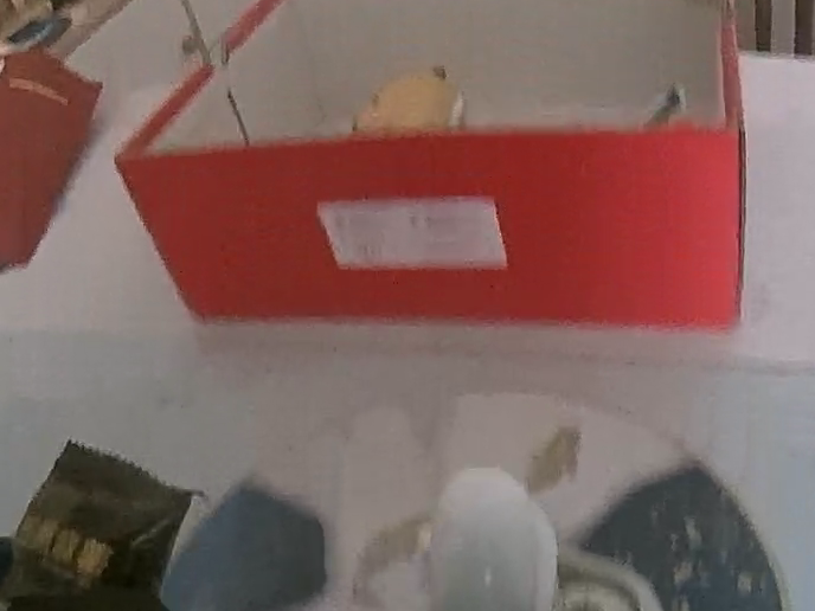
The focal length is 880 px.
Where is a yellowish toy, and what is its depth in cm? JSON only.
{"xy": [415, 96], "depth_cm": 43.2}
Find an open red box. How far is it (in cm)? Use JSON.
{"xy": [456, 244], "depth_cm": 37.1}
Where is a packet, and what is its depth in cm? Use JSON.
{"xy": [95, 528], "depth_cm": 20.4}
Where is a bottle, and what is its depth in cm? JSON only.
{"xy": [492, 564], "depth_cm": 13.2}
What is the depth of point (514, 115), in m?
0.529
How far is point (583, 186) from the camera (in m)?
0.331
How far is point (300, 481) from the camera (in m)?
0.369
